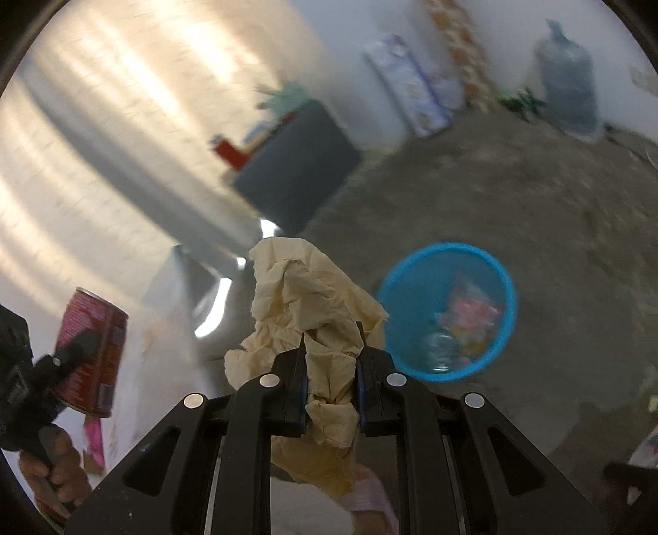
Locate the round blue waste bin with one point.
(446, 311)
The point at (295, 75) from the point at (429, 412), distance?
126.9 cm
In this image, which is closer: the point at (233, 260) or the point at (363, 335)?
the point at (363, 335)
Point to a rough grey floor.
(514, 198)
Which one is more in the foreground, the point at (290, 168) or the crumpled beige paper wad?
the crumpled beige paper wad
